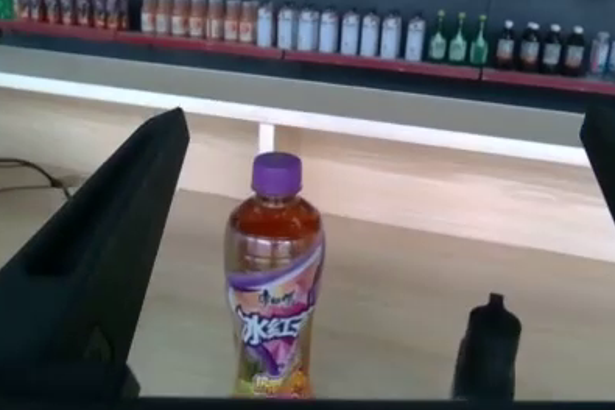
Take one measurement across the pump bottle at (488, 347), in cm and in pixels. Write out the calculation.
Physical size ≈ 3.4 cm
Opposite edges: (459, 344), (517, 350)
Size in pixels = √((517 - 459)² + (350 - 344)²) = 58 px
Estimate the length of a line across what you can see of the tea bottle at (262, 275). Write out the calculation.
Physical size ≈ 5.5 cm
Opposite edges: (226, 275), (319, 275)
Size in pixels = 319 - 226 = 93 px
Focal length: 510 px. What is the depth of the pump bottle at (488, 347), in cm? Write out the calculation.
Depth = focal length × physical size / size in pixels = 510 × 3.4 / 58 = 29.9 cm
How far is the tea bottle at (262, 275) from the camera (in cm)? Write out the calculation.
Depth = focal length × physical size / size in pixels = 510 × 5.5 / 93 = 30.2 cm
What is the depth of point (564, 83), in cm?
174.0
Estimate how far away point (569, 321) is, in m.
0.497
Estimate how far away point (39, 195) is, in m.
0.675
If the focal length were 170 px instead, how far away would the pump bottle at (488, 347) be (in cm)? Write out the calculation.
Depth = focal length × physical size / size in pixels = 170 × 3.4 / 58 = 10.0 cm
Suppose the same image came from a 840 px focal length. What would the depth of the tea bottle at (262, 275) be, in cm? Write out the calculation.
Depth = focal length × physical size / size in pixels = 840 × 5.5 / 93 = 49.7 cm
